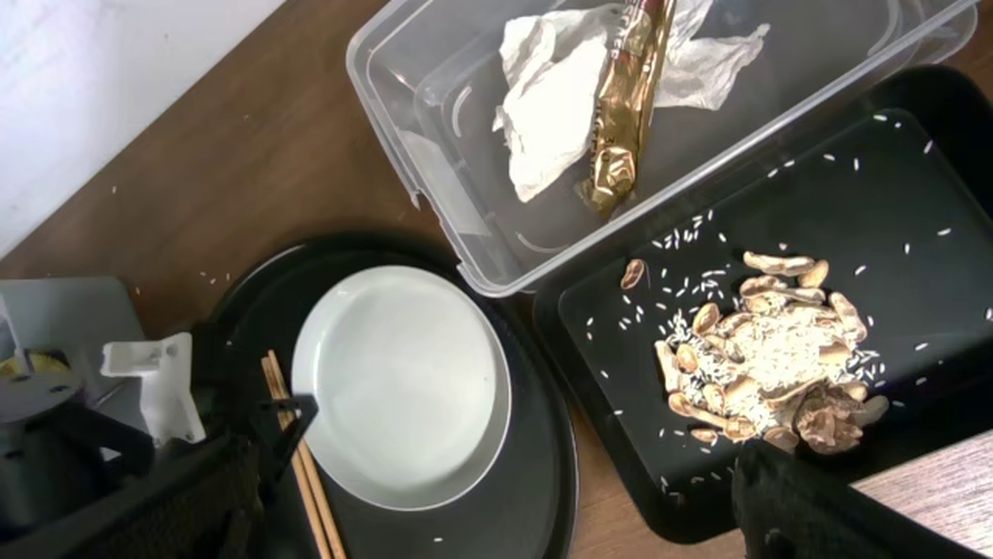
How big is the sideways gap from the hand to the black rectangular tray near (798,204), and which way? (Unit: centimetres) 19.5 right
What's the z-distance of the black rectangular tray near (798,204) from the camera? (Unit: centimetres) Just the number. 32.1
